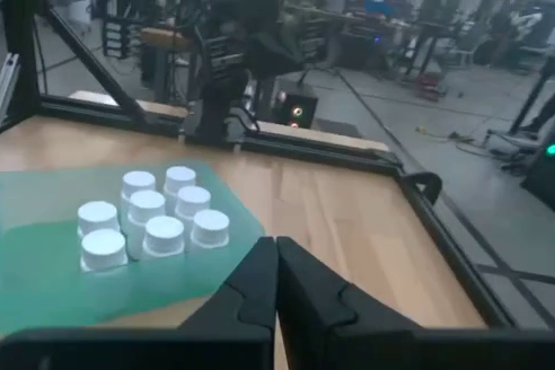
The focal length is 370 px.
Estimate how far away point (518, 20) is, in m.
4.10
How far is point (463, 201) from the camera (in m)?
2.82
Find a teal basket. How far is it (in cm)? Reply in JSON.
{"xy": [34, 291], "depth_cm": 27.9}
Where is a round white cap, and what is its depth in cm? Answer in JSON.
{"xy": [147, 202], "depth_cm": 38.3}
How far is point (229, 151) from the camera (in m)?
0.71
